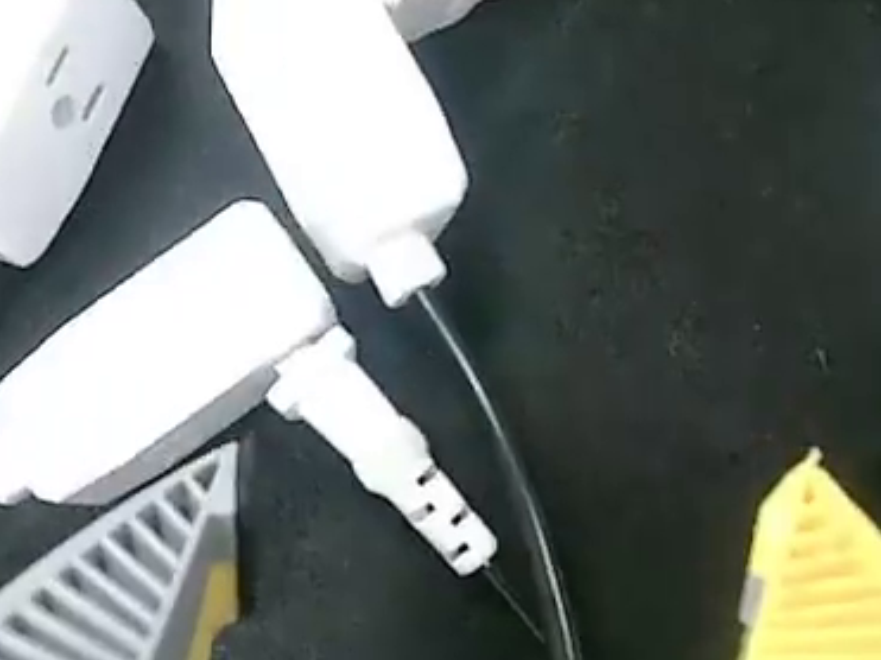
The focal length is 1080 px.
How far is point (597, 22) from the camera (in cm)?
18.1
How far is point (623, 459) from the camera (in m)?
0.162
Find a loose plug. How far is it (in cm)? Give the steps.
Pixel: (385, 447)
Edges: (299, 356), (465, 576)
Size in the image = √((465 − 299)² + (576 − 356)²) = 276 px
True size ≈ 3.9 cm
Depth = focal length × true size / size in the image = 1080 × 3.9 / 276 = 15.3 cm
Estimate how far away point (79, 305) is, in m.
0.180
